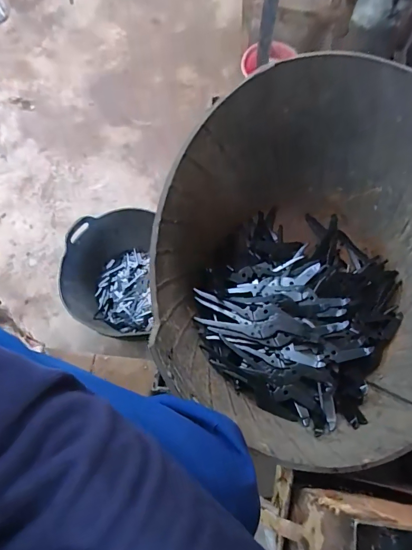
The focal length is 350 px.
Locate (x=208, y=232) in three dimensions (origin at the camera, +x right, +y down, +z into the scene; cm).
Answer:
(0.4, -5.2, 52.2)

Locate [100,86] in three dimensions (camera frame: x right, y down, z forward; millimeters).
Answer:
(-463, -789, 1746)

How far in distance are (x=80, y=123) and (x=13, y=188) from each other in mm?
384

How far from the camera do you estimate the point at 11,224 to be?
4.595ft

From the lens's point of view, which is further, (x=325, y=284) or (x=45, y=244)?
(x=45, y=244)

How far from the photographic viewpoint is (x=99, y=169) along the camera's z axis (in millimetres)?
1526

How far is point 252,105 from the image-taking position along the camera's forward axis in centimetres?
46.0

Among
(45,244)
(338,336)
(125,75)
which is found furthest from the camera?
(125,75)

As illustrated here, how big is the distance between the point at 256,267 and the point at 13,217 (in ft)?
4.008

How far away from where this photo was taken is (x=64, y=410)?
15.5 cm

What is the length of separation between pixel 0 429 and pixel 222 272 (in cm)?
40.8

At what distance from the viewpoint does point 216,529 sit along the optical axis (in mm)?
146

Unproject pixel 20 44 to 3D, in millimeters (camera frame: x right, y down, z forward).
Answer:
(-848, -1006, 1857)

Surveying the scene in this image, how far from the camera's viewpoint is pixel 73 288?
118.0cm

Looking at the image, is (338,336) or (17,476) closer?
(17,476)

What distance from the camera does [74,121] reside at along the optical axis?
161.4 cm

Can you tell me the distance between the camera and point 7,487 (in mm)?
128

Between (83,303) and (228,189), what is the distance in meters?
0.828

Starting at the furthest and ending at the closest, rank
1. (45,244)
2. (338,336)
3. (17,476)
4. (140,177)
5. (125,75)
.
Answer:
1. (125,75)
2. (140,177)
3. (45,244)
4. (338,336)
5. (17,476)

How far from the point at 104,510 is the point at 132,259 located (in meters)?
1.137

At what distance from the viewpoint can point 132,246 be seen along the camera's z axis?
1.237 meters

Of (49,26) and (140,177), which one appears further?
(49,26)

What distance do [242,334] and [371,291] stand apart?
208 mm
